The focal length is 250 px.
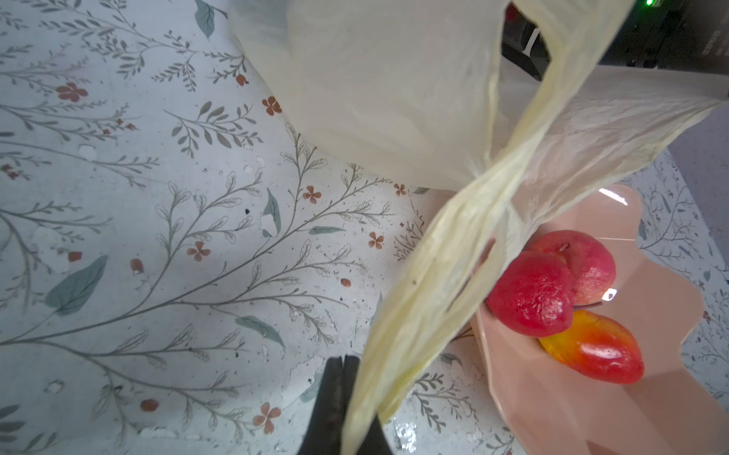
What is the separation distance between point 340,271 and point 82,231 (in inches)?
6.25

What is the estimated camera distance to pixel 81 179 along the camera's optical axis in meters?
0.156

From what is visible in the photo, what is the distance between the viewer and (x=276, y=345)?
6.53 inches

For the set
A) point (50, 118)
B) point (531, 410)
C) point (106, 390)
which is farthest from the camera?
point (531, 410)

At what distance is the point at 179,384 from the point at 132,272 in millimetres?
67

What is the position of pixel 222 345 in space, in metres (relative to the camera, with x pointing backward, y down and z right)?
(-0.156, 0.069, -0.076)

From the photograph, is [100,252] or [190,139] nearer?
[100,252]

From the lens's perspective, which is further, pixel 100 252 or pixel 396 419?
pixel 396 419

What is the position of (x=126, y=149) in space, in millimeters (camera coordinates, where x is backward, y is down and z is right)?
(-169, -46, -145)

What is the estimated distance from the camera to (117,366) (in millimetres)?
138

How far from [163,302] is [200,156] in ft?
0.310

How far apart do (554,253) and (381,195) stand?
152 millimetres

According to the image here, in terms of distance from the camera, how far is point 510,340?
0.220 meters

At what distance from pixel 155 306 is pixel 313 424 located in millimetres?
137

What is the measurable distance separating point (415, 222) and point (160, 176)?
197 millimetres

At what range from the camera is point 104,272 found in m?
0.147

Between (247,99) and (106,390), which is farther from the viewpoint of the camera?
(247,99)

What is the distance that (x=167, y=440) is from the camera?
5.38 inches

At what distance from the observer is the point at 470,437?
7.47 inches

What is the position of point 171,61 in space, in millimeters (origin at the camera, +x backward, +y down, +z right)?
(-197, -118, -135)

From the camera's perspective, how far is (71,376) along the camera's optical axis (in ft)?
0.431

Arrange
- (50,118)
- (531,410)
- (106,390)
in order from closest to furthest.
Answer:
(106,390) < (50,118) < (531,410)

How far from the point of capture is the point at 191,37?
0.208 metres
